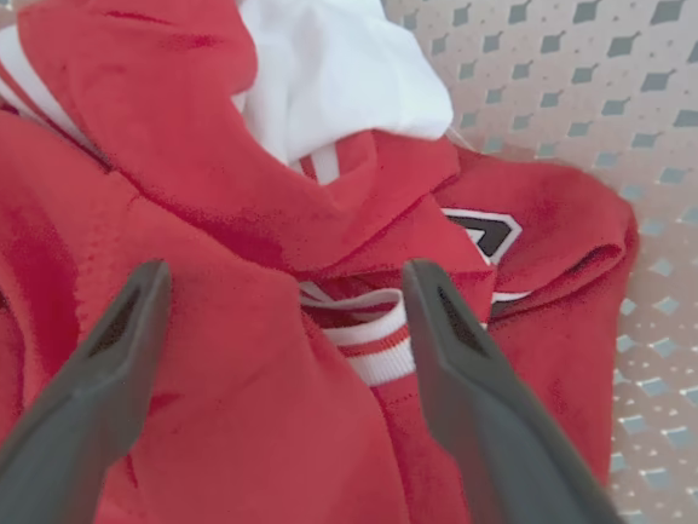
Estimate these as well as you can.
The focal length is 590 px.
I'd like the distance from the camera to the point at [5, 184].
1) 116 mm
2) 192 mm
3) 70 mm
1)
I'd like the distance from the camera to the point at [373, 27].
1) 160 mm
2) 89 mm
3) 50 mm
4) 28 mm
1)
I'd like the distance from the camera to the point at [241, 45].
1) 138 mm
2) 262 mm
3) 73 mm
1)
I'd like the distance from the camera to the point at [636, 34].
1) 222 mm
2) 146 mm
2)
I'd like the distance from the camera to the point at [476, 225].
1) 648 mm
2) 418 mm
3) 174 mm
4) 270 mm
3)
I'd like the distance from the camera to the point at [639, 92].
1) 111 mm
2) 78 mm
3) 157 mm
3)
